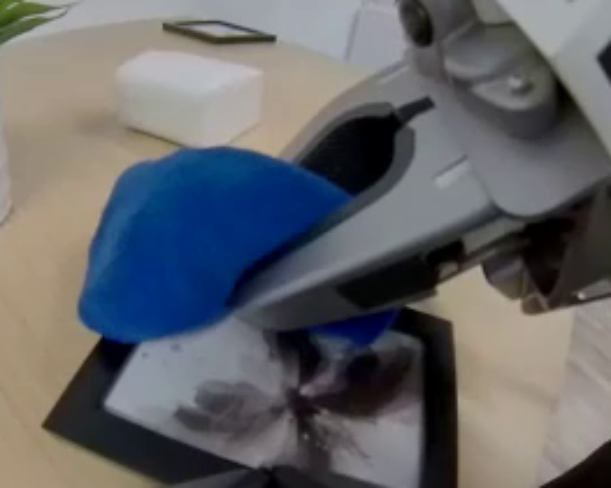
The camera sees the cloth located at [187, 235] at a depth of 112mm.
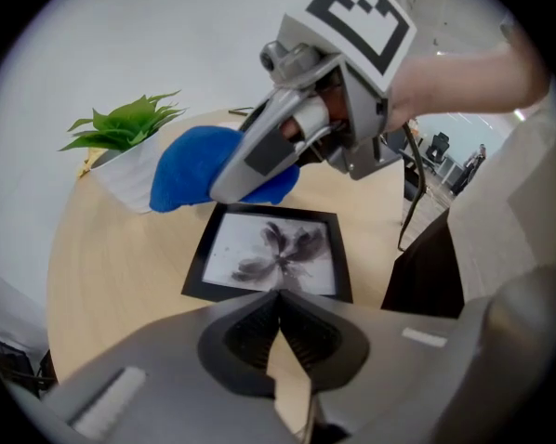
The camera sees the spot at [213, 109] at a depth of 677mm.
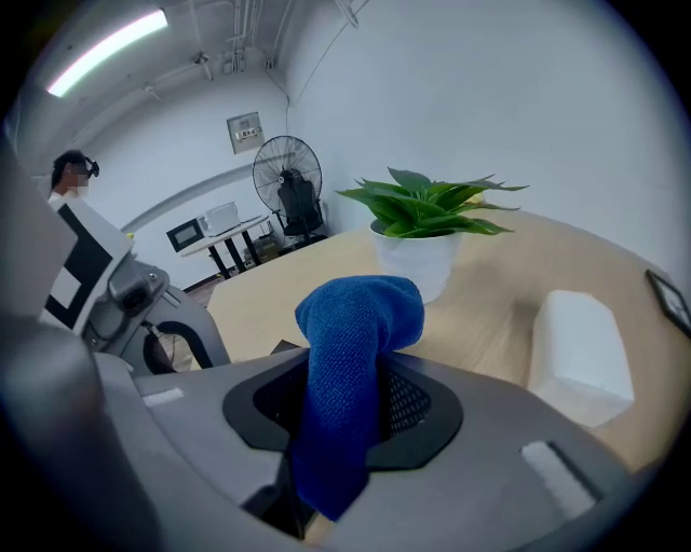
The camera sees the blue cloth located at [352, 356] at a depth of 70mm.
